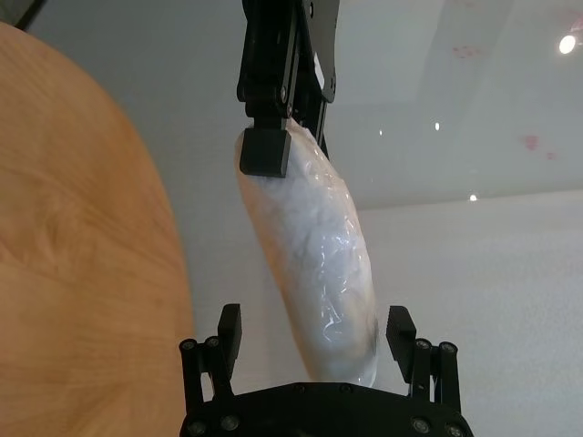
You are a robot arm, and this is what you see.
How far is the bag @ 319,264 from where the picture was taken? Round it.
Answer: around 15 centimetres
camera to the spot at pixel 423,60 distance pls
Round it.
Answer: around 107 centimetres
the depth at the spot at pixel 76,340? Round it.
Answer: around 28 centimetres
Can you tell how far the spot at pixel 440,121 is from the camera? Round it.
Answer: around 93 centimetres
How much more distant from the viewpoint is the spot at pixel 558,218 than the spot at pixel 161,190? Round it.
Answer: around 20 centimetres
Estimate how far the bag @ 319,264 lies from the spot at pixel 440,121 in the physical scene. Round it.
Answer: around 91 centimetres
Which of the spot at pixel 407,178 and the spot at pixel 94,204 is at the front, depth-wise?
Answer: the spot at pixel 94,204
